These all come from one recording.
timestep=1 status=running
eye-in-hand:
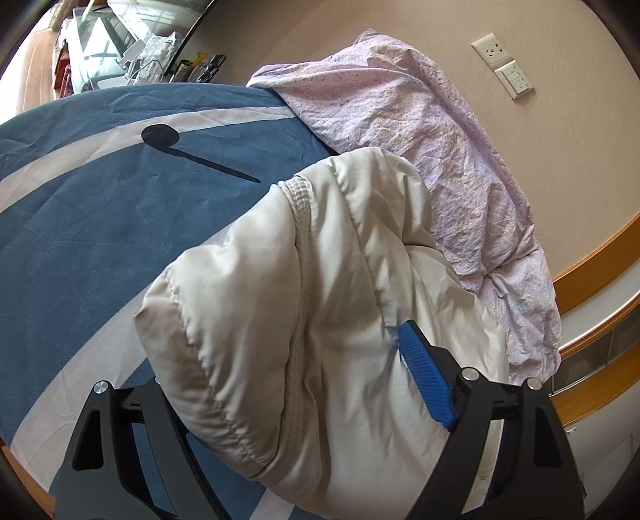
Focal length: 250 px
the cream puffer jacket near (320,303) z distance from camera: 0.094 m
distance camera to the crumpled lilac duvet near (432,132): 0.364 m
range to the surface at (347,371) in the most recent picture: 0.096 m
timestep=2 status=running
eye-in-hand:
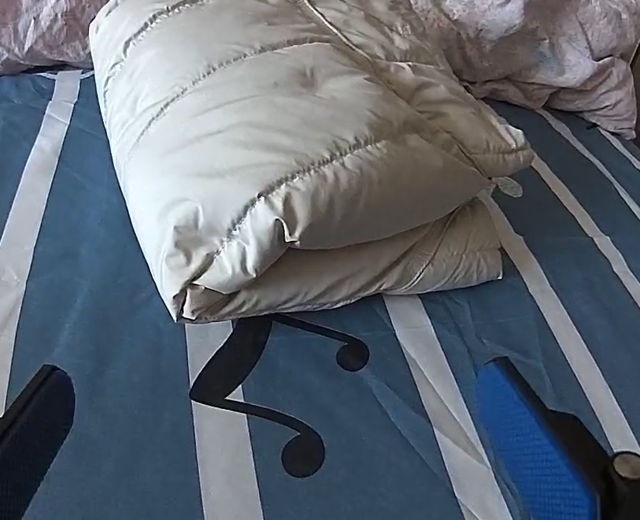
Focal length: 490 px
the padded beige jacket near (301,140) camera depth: 0.248 m
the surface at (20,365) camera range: 0.232 m
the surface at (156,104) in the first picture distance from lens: 0.166 m
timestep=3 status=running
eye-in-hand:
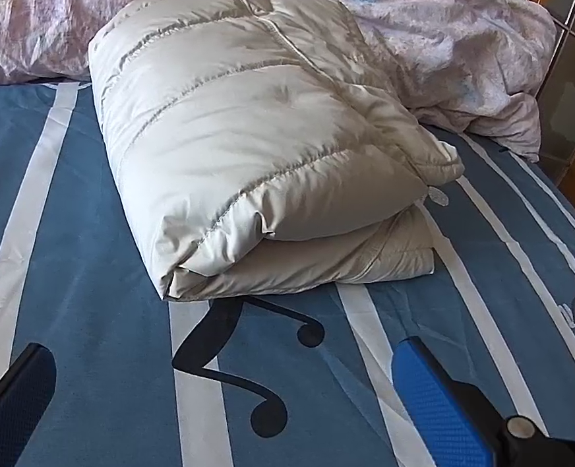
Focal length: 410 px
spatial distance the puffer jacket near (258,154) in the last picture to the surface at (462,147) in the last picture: 0.527 m
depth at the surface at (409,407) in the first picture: 0.094 m
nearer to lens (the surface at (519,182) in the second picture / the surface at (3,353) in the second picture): the surface at (3,353) in the second picture
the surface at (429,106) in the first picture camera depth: 0.367 m
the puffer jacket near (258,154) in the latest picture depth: 0.240 m
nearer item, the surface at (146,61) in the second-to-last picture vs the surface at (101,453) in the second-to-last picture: the surface at (101,453) in the second-to-last picture
